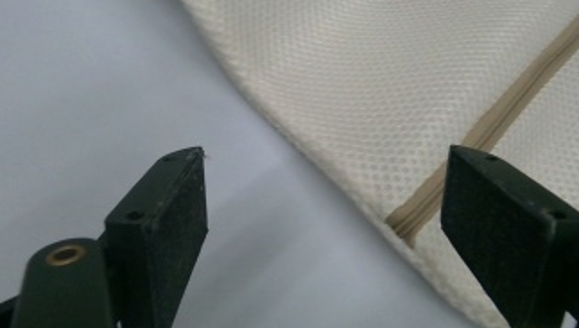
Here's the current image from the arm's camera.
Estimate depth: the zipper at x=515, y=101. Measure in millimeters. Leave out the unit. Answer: 194
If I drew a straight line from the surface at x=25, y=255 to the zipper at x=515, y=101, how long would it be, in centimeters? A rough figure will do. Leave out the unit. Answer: 22
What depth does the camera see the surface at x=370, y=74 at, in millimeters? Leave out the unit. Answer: 193
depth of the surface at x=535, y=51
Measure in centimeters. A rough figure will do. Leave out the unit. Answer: 21
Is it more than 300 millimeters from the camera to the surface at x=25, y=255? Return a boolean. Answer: False
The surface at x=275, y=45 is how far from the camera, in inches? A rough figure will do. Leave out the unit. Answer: 8
